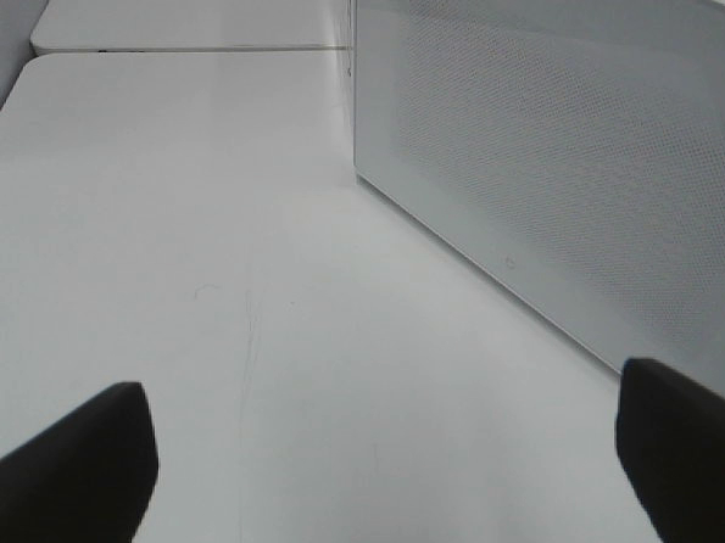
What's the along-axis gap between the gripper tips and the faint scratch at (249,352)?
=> Roughly 26.8 cm.
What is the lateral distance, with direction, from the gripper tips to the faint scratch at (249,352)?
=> About 9.2 cm left, I think.
